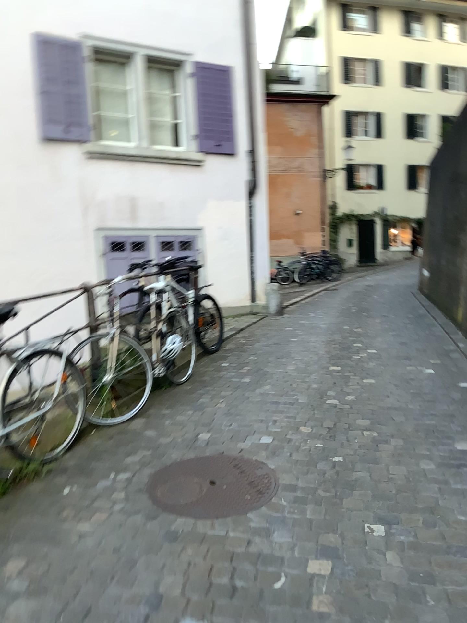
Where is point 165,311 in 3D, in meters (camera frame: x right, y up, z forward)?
(-0.61, -0.06, 4.72)

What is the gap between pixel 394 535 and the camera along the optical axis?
2275 mm

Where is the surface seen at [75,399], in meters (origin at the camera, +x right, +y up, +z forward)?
(-1.04, -0.62, 3.42)

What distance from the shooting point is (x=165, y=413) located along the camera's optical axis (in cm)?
399

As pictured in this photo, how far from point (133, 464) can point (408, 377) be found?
8.39 ft

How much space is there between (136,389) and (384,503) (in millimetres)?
2461

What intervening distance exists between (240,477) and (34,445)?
124 cm

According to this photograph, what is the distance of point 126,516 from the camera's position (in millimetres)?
2543

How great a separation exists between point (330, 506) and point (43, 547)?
135cm

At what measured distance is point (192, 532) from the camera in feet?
7.79

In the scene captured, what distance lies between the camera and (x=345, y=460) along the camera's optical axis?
302 centimetres

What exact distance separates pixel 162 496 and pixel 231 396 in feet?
5.48

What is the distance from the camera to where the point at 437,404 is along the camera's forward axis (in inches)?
151

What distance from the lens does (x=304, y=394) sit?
4.23 meters

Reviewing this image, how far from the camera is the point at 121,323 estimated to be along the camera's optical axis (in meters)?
4.53

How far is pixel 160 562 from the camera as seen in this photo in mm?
2158

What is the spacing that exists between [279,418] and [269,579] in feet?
5.72

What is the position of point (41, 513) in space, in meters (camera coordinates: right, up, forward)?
(-0.96, -1.05, 2.60)
